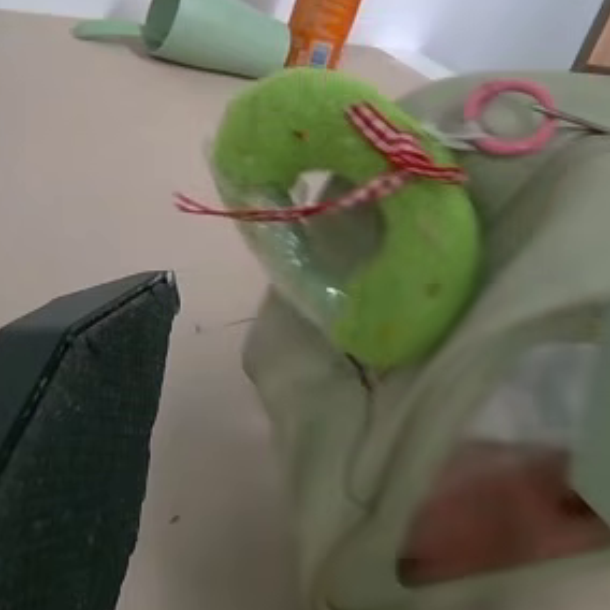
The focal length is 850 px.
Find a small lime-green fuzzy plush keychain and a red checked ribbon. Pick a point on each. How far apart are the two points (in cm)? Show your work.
Small lime-green fuzzy plush keychain: at (293, 125), depth ~ 18.7 cm
Red checked ribbon: at (402, 151), depth ~ 18.2 cm
Gap across the image ~ 2.5 cm
Depth gap = 18.7 - 18.2 = 0.5 cm
Total distance = sqrt(gap across the image**2 + depth gap**2) = sqrt(2.5**2 + 0.5**2) = 2.5 cm
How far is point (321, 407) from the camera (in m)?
0.220
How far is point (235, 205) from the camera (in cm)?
19.7
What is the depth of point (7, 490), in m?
0.063
